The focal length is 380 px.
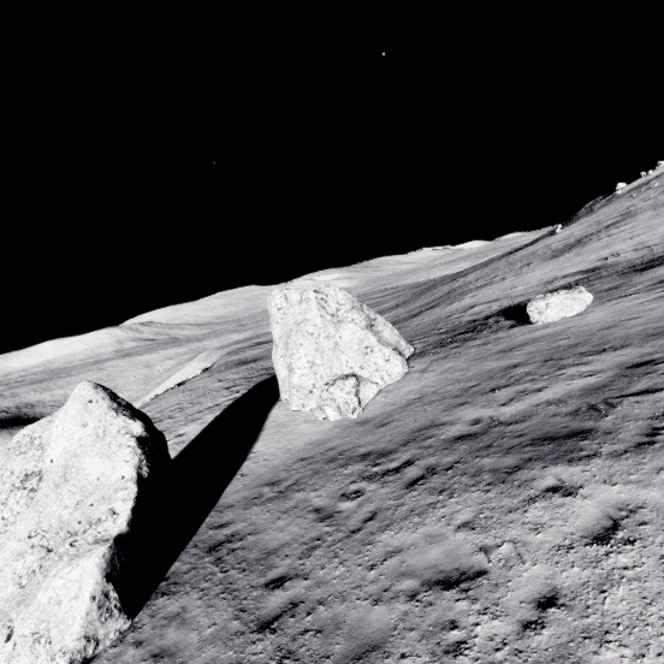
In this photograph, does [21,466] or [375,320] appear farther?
[375,320]

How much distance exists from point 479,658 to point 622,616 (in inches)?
71.2

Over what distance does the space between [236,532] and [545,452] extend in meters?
8.40

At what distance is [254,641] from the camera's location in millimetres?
6997

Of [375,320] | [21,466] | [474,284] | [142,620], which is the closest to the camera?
[142,620]

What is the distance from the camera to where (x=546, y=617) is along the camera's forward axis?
5.13 metres

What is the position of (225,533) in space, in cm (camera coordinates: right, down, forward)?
(-310, 586, 1131)

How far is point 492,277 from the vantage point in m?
39.8

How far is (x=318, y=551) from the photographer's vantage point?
8.65 metres

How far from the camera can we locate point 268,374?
3533cm

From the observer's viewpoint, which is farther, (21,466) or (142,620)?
(21,466)

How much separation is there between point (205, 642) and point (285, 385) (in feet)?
41.5

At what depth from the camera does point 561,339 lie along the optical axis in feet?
48.0

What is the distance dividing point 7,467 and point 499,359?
660 inches

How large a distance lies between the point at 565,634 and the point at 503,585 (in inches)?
38.3

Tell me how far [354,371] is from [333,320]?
2485mm

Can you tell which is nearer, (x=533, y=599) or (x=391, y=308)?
(x=533, y=599)

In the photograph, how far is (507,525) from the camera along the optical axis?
670 cm

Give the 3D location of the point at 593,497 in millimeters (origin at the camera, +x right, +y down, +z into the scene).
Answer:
(4288, 2714, 6430)

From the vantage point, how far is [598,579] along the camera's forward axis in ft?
17.3

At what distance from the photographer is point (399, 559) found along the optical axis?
7201 millimetres

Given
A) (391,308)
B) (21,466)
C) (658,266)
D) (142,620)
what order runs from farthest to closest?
(391,308) > (658,266) > (21,466) > (142,620)

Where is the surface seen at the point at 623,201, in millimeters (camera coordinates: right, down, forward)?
(37804, -16922, 49919)
